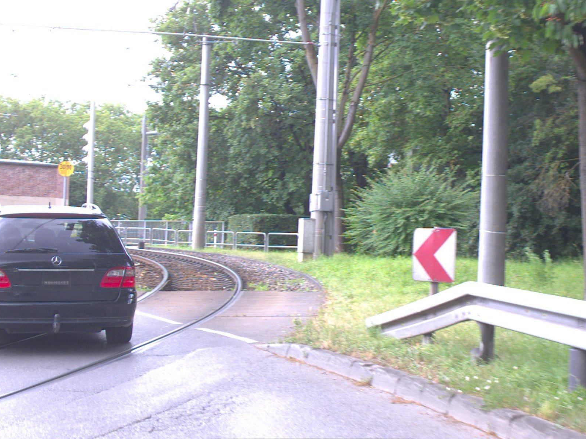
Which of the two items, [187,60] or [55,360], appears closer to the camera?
[55,360]

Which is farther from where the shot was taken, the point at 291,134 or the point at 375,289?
the point at 291,134

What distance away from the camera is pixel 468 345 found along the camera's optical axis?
37.0 ft

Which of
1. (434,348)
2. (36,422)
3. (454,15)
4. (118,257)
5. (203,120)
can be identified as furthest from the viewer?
(203,120)

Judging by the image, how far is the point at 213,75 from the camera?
163 feet

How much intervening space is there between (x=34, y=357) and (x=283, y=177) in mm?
43976

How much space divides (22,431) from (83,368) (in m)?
3.08

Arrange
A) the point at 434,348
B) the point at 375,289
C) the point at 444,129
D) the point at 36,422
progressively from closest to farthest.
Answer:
1. the point at 36,422
2. the point at 434,348
3. the point at 375,289
4. the point at 444,129

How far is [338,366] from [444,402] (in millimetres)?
2179

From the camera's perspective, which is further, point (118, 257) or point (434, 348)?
point (118, 257)

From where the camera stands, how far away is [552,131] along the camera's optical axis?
1419 inches

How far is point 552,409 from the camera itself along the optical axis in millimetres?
7745

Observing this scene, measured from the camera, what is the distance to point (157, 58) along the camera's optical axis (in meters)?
51.9

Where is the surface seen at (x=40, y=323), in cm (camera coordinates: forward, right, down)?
(1167, -235, 96)

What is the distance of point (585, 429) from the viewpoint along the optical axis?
7.28 m

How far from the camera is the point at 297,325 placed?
1522 centimetres

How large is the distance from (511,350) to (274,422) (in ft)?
10.6

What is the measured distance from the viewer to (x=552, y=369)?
9.35 m

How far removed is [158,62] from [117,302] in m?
40.7

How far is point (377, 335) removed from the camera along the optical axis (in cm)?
1259

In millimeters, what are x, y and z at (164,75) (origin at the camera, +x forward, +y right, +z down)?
(53251, -5465, -6049)

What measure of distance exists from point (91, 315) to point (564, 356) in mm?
4410

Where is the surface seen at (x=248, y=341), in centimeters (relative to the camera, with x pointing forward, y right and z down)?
(1329, -47, 128)
